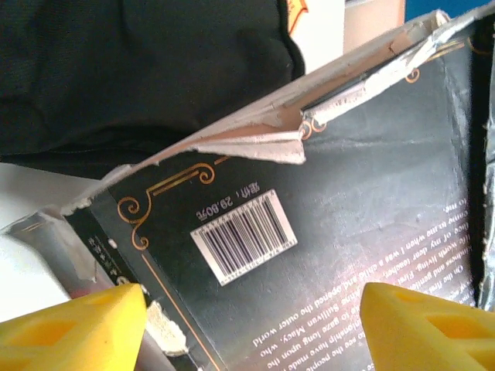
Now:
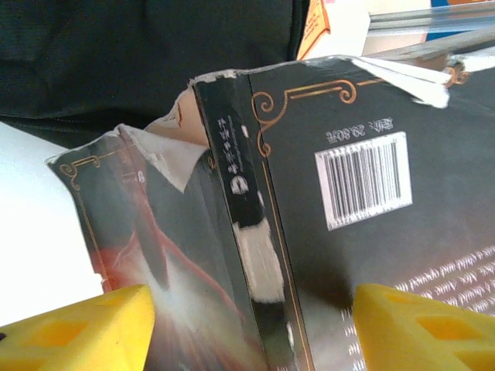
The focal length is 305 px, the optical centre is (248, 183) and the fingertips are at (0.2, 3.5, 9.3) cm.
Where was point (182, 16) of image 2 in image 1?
[162, 20]
